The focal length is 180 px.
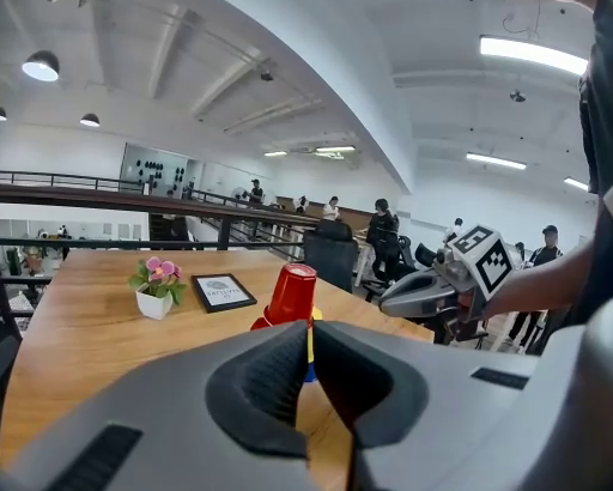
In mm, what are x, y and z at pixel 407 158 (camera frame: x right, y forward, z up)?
(2049, 3129, 1729)

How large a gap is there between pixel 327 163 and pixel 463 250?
5584 mm

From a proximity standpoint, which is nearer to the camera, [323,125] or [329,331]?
[329,331]

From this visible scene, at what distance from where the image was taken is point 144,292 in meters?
0.318

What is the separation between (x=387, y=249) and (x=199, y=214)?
2250 mm

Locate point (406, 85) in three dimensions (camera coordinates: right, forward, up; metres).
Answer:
(1.520, 1.929, 2.383)

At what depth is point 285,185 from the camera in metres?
5.467

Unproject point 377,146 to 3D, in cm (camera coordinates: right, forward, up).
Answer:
(95.7, 212.1, 131.1)

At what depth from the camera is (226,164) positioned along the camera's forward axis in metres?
5.142

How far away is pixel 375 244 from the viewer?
2518 millimetres

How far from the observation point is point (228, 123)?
4.660 meters

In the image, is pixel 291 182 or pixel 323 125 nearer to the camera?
pixel 323 125

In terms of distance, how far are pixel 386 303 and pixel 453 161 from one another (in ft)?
16.158

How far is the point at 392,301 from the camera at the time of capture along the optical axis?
0.230 metres

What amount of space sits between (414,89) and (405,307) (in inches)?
133.16

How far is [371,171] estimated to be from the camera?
14.719 feet

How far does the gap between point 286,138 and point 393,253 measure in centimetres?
468.0

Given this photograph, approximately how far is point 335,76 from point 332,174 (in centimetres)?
405.1

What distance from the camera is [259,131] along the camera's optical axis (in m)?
4.829

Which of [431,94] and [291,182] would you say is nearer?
[431,94]

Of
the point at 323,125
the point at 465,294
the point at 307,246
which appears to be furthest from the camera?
the point at 323,125

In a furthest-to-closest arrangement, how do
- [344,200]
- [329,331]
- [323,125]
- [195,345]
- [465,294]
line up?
[344,200] > [323,125] > [195,345] > [465,294] > [329,331]

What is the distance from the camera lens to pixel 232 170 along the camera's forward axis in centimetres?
518.0
